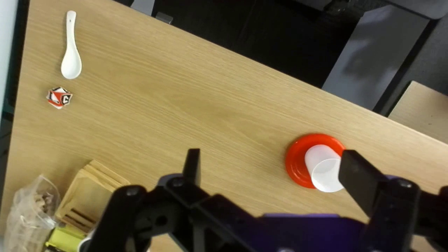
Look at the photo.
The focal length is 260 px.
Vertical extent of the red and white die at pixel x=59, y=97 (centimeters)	2.7
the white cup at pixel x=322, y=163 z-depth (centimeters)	56.5
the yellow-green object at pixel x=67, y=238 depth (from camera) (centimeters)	63.4
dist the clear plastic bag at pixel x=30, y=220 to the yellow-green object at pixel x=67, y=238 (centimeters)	10.1
